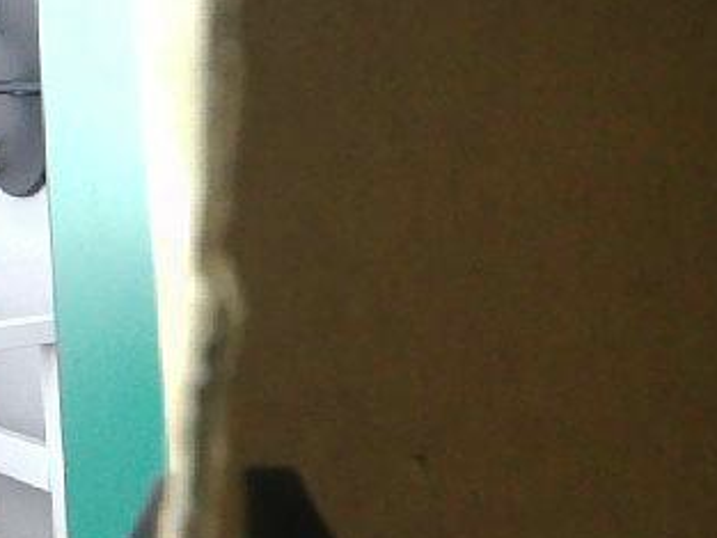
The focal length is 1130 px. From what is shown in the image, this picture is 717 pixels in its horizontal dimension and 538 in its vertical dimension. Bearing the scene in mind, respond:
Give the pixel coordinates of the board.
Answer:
(548, 220)

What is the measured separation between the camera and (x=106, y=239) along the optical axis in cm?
54.6

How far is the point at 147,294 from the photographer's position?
0.522m

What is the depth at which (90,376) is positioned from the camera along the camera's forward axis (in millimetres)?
573

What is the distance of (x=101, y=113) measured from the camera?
0.538 meters

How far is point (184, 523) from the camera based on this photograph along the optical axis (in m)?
0.101
